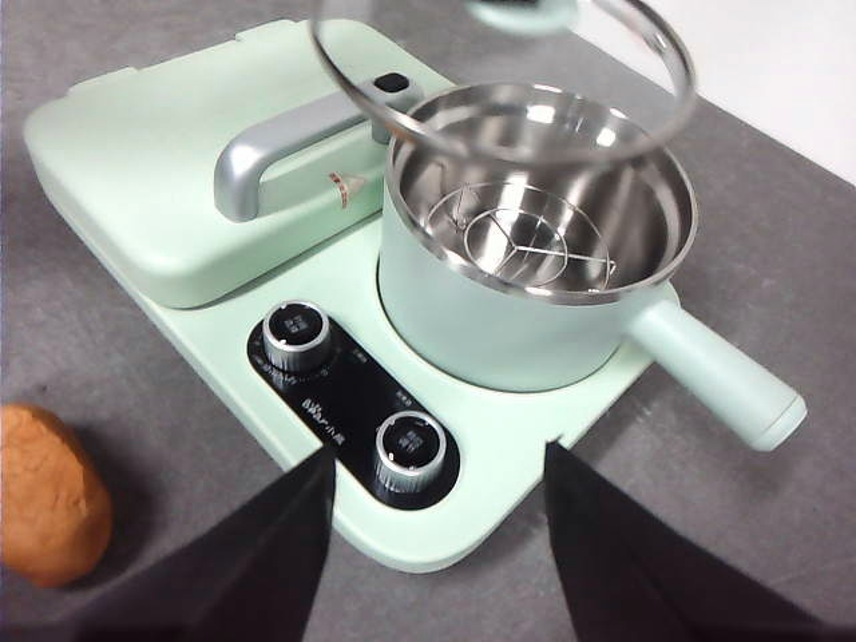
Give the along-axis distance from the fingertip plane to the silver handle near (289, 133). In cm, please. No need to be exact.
23 cm ahead.
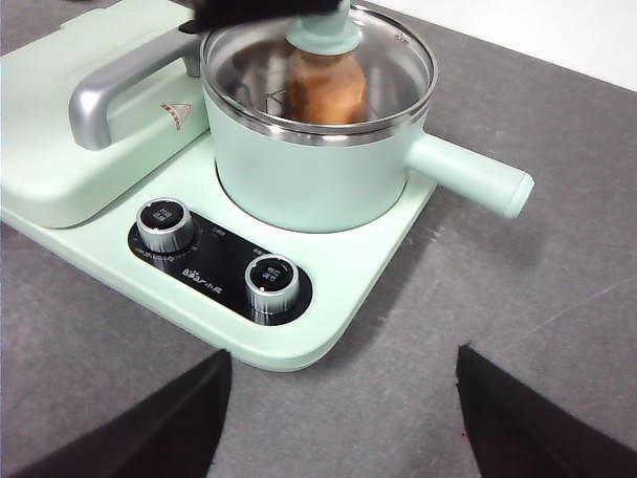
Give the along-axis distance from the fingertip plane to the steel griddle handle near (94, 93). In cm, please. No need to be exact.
22 cm ahead.
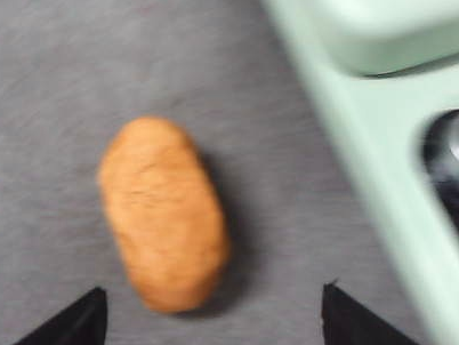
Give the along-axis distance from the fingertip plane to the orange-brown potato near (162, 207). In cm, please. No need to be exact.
9 cm ahead.
